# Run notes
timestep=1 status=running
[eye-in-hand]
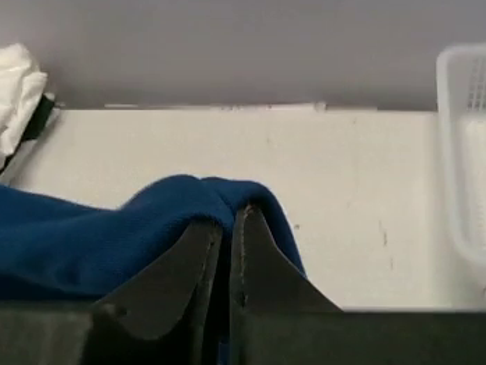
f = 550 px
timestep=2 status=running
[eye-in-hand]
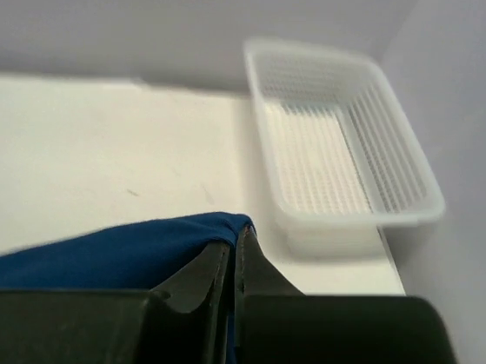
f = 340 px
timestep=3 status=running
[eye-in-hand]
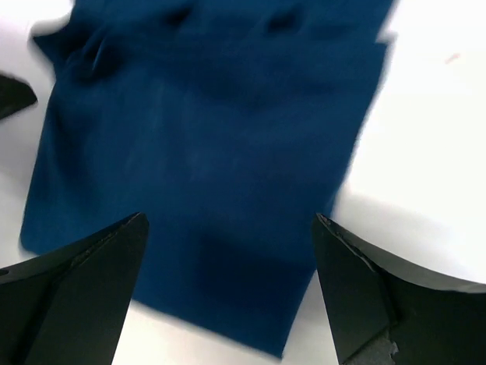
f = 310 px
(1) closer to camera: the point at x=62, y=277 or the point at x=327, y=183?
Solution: The point at x=62, y=277.
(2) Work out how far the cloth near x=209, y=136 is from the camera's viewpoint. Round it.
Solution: 21 centimetres.
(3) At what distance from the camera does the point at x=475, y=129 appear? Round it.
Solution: 18 centimetres.
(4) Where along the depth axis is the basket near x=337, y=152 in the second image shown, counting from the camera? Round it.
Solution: 64 centimetres.
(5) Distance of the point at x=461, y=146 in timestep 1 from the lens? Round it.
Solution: 74 centimetres.
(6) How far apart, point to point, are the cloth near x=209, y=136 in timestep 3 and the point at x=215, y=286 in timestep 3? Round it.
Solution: 11 centimetres.
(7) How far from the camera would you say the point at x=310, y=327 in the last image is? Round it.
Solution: 21 centimetres.
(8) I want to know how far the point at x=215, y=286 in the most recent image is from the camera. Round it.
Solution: 22 centimetres.
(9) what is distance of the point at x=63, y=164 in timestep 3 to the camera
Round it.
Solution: 24 centimetres.
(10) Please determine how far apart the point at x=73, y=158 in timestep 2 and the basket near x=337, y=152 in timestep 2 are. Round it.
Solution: 45 centimetres.
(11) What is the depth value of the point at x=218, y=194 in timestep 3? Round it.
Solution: 21 centimetres.
